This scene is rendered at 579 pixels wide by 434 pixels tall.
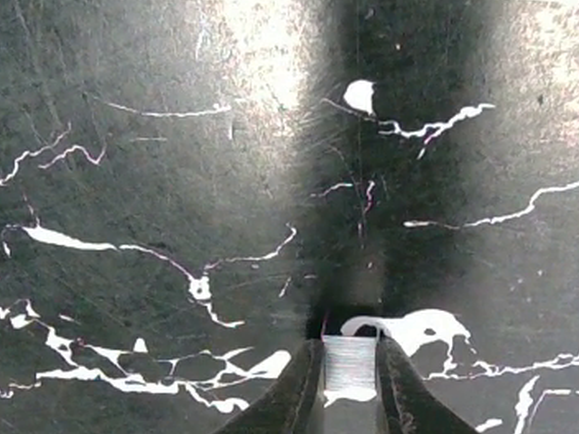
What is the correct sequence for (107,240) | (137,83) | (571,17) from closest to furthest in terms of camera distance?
(571,17) → (137,83) → (107,240)

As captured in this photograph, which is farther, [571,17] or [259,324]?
[259,324]

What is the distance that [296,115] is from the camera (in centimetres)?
12.1

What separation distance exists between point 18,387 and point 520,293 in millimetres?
131

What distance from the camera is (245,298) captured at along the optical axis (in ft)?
0.479

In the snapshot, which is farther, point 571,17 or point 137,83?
point 137,83

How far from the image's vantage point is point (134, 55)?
0.121m

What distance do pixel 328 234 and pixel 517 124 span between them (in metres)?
0.043

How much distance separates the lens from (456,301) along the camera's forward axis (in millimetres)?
136

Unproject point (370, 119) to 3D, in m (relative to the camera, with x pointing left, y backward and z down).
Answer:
(-0.015, -0.119, -0.018)

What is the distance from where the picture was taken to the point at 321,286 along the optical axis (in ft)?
0.461

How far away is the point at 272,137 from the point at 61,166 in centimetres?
4.4

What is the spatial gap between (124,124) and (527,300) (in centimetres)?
8.9

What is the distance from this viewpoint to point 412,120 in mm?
117

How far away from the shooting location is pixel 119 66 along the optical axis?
12.2 centimetres

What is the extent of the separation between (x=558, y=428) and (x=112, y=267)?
114 millimetres

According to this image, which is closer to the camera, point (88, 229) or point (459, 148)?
point (459, 148)

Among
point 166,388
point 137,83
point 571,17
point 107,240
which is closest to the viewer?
point 571,17

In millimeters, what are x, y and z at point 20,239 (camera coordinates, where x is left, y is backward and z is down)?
(58, -148, 5)

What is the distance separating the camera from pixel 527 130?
4.50 inches

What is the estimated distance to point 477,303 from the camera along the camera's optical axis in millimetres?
136

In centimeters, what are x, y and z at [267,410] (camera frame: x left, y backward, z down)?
(0.3, -9.8, 3.0)

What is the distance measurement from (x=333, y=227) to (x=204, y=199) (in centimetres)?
2.7
